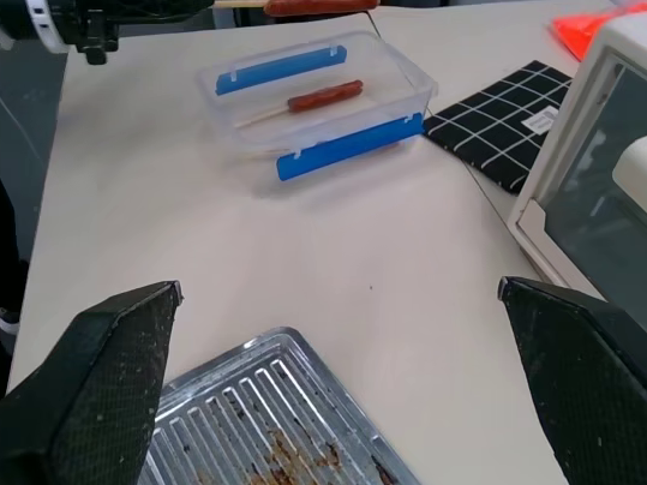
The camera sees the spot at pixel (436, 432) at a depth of 0.307 meters.
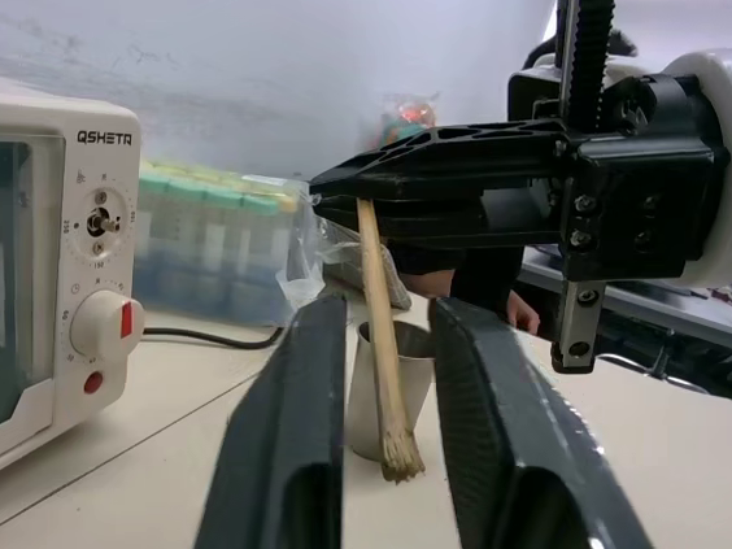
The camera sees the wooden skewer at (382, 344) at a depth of 0.095 meters.
